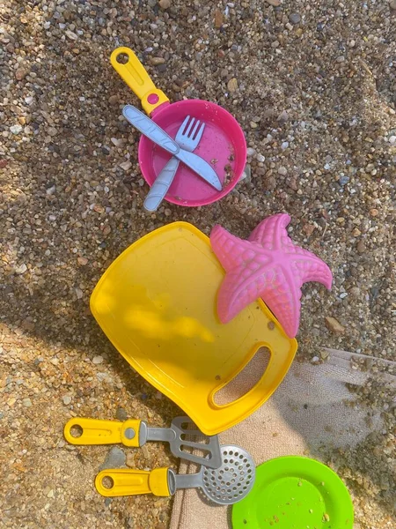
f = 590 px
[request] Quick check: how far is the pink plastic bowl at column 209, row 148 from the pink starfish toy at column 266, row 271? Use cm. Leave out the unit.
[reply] 15.2
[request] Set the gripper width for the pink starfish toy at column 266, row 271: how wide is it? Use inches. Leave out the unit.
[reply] 5.0
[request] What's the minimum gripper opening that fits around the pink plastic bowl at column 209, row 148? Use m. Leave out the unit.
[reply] 0.113
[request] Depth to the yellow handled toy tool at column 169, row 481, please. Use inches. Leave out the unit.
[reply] 24.8
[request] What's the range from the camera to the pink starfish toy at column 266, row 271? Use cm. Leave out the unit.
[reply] 59.1
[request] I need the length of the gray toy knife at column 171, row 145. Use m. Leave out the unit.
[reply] 0.124
